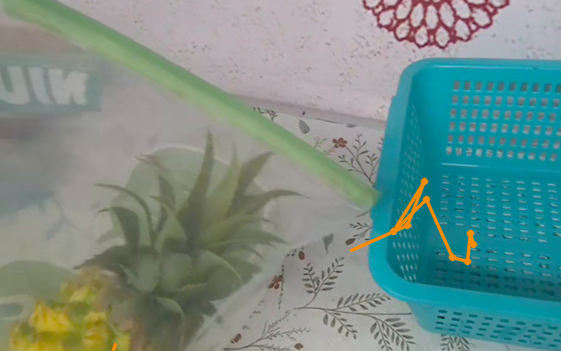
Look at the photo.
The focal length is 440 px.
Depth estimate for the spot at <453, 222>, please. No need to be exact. 43 centimetres
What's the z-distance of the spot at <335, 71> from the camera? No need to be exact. 59 centimetres
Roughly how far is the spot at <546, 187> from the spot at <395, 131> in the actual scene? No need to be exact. 19 centimetres
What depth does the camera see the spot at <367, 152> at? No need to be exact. 53 centimetres
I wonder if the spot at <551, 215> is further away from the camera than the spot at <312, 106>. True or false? false
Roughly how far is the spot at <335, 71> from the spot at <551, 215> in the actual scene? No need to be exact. 31 centimetres
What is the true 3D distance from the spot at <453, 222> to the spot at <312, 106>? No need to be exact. 28 centimetres
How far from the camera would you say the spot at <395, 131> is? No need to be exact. 38 centimetres
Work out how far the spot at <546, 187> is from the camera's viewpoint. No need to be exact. 44 centimetres
